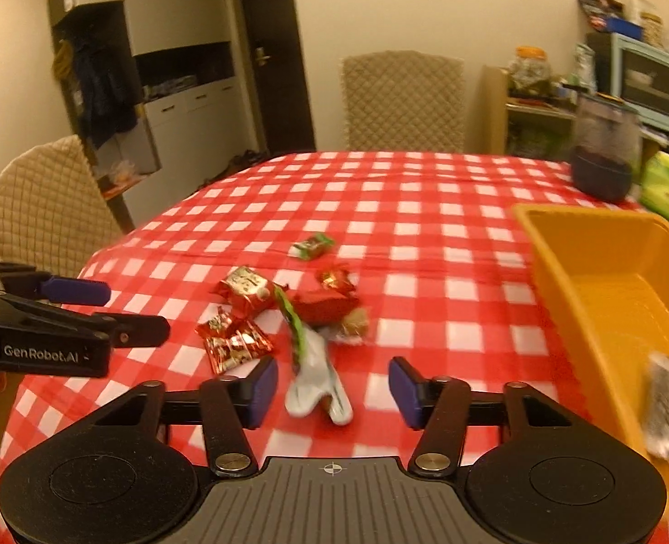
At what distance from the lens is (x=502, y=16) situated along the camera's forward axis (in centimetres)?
90.6

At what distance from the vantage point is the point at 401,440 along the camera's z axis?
18.8 cm

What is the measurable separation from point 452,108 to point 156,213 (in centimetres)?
195.2

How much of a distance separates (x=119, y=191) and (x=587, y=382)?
2.320 metres

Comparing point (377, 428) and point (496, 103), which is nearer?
point (377, 428)

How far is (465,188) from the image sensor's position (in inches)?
17.93

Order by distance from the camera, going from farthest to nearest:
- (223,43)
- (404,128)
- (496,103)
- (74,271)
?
(223,43) → (404,128) → (496,103) → (74,271)

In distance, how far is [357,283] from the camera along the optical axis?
31.4 cm

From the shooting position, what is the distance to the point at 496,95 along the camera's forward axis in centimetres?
90.3

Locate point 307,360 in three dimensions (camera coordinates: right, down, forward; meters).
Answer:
(-0.017, 0.058, 0.217)

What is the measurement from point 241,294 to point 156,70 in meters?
2.552

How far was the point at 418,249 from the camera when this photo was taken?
0.347 metres

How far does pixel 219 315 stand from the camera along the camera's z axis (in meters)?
0.275

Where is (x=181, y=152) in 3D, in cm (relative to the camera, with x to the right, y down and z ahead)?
(-112.0, -88.2, 221.8)

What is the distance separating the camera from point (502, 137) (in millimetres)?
892

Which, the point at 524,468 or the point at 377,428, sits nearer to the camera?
the point at 524,468

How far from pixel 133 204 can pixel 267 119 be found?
1690 mm
